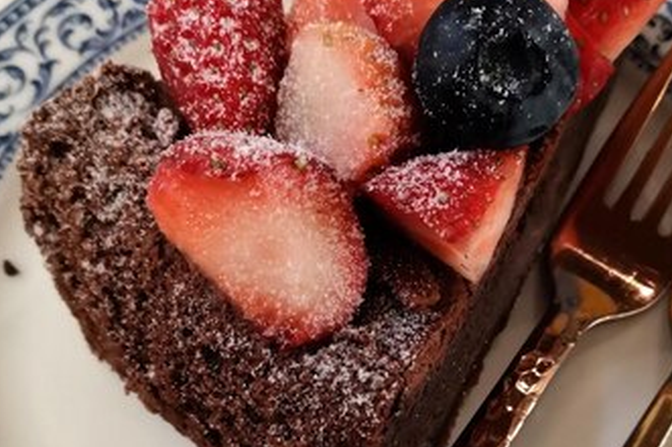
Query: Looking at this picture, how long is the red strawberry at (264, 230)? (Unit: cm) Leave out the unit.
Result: 3.5
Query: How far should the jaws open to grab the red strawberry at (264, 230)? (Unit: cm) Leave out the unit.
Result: 2.3
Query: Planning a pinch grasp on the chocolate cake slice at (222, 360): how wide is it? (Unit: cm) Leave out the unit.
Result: 7.8
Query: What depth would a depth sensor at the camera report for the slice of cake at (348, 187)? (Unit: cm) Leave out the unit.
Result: 25.7
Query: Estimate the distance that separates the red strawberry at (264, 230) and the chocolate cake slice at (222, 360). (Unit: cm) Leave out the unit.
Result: 2.4
